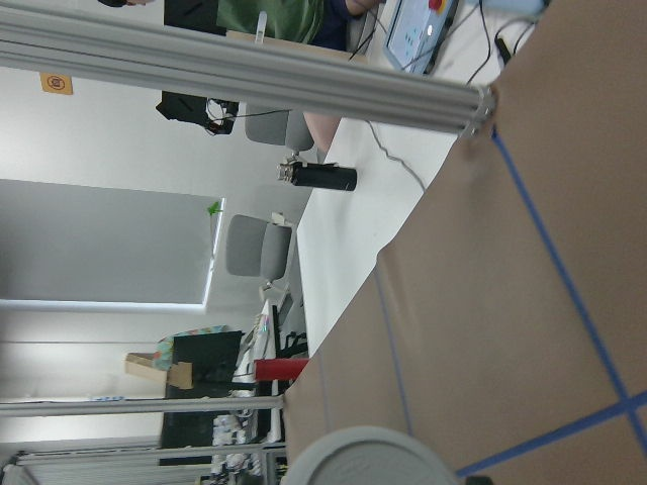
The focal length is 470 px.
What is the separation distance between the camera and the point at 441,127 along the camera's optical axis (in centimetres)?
61.6

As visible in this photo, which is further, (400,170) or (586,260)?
(400,170)

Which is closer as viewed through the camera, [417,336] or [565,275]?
[565,275]

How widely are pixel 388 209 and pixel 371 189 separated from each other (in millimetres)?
126

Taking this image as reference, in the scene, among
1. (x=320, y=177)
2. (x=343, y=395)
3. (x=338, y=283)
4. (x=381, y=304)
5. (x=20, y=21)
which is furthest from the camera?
(x=338, y=283)

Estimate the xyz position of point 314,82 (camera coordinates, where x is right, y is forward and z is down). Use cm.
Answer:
(-1.1, 53.2, -18.1)

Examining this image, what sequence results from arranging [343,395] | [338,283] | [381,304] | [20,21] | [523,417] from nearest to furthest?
1. [20,21]
2. [523,417]
3. [381,304]
4. [343,395]
5. [338,283]

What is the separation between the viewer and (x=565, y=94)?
501 mm

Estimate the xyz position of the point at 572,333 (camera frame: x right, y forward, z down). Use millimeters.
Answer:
(252, 474, 95)

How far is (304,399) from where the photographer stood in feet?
4.375

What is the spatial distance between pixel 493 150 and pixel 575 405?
319 mm

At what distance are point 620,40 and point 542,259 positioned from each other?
228 mm

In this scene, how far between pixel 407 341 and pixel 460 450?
0.654ft

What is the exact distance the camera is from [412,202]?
3.374 feet

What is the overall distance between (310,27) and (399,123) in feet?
3.471

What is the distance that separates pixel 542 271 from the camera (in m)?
0.518

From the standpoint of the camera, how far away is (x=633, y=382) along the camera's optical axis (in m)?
0.409

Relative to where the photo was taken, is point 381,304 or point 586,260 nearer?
point 586,260

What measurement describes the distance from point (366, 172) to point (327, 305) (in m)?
0.474

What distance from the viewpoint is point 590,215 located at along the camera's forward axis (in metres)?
0.462

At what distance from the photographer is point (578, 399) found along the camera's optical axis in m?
0.461

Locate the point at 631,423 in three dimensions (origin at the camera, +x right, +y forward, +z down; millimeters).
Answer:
(269, 408, 161)

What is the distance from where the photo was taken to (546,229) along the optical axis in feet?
1.694
